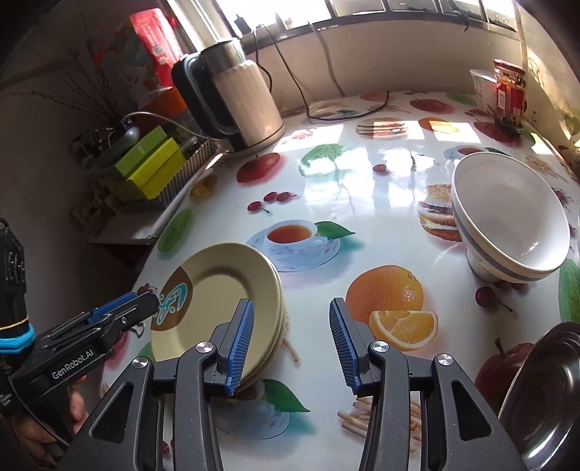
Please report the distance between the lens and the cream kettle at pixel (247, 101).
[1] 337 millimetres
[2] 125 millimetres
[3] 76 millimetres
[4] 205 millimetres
1
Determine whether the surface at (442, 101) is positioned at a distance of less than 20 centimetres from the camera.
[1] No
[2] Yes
1
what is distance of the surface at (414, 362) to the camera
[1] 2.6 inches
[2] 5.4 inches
1
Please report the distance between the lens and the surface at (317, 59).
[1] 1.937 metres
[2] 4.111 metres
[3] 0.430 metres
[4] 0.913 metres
3
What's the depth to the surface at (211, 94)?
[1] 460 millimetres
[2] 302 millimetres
2
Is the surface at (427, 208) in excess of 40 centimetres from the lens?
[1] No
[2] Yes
1
